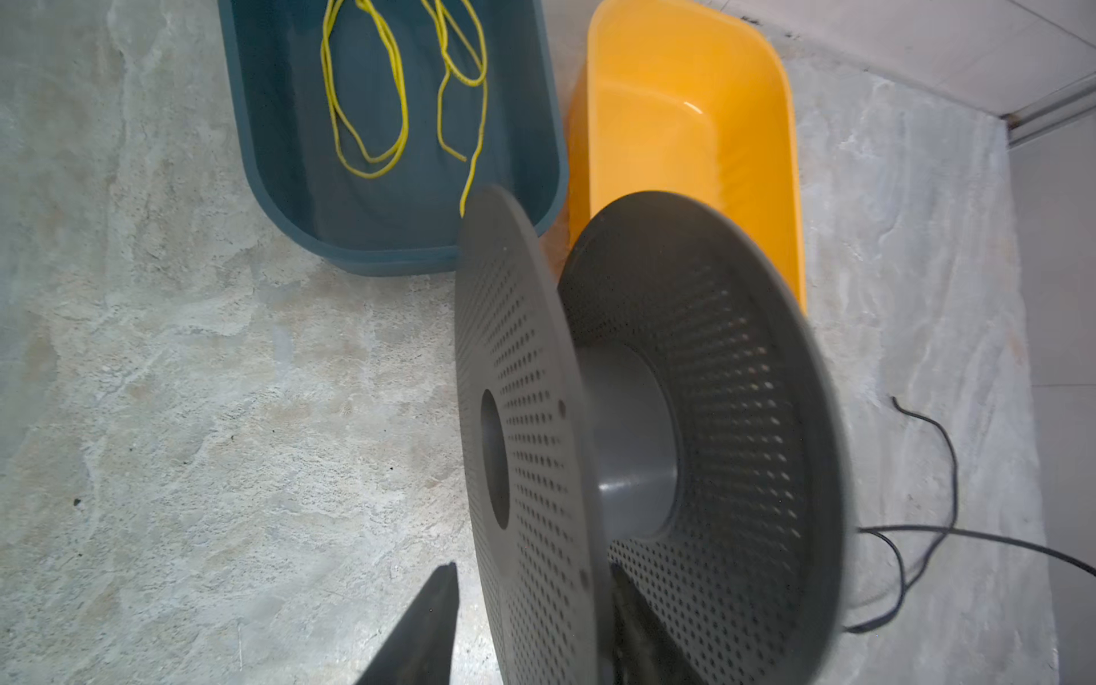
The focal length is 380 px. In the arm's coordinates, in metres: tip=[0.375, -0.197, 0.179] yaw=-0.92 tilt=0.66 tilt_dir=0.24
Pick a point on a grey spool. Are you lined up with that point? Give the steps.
Grey spool: pixel (656, 448)
Spot straight below the gripper: (525, 586)
Error right in the image: about 0.055 m
Error up in the image: about 0.027 m
Image right, in the arm's axes = (cos(yaw), sin(yaw)) = (cos(-0.92), sin(-0.92)) = (0.606, -0.796)
Image up, in the arm's axes = (-sin(yaw), cos(yaw)) = (0.796, 0.606)
Move = error right * image right + error up * image up = 0.055 * (0.606, -0.796) + 0.027 * (0.796, 0.606) = (0.055, -0.027) m
Target = tip + move = (0.375, -0.197) + (0.055, -0.027) = (0.430, -0.224) m
Distance to move = sqrt(0.055^2 + (-0.027)^2) = 0.061 m
Lined up (within 0.02 m)? 0.061 >= 0.02, so no
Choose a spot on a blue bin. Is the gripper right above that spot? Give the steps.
Blue bin: pixel (382, 226)
Spot straight below the gripper: (525, 586)
Error right in the image: about -0.048 m
Error up in the image: about 0.155 m
Image right, in the arm's axes = (cos(yaw), sin(yaw)) = (cos(-0.92), sin(-0.92)) = (0.606, -0.796)
Image up, in the arm's axes = (-sin(yaw), cos(yaw)) = (0.796, 0.606)
Move = error right * image right + error up * image up = -0.048 * (0.606, -0.796) + 0.155 * (0.796, 0.606) = (0.094, 0.132) m
Target = tip + move = (0.375, -0.197) + (0.094, 0.132) = (0.469, -0.065) m
Distance to move = sqrt(0.094^2 + 0.132^2) = 0.162 m
Lined up (within 0.02 m)? 0.162 >= 0.02, so no
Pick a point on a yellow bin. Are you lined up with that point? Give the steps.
Yellow bin: pixel (683, 117)
Spot straight below the gripper: (525, 586)
Error right in the image: about 0.188 m
Error up in the image: about 0.275 m
Image right, in the arm's axes = (cos(yaw), sin(yaw)) = (cos(-0.92), sin(-0.92)) = (0.606, -0.796)
Image up, in the arm's axes = (-sin(yaw), cos(yaw)) = (0.796, 0.606)
Move = error right * image right + error up * image up = 0.188 * (0.606, -0.796) + 0.275 * (0.796, 0.606) = (0.333, 0.017) m
Target = tip + move = (0.375, -0.197) + (0.333, 0.017) = (0.708, -0.180) m
Distance to move = sqrt(0.333^2 + 0.017^2) = 0.333 m
Lined up (within 0.02 m)? 0.333 >= 0.02, so no
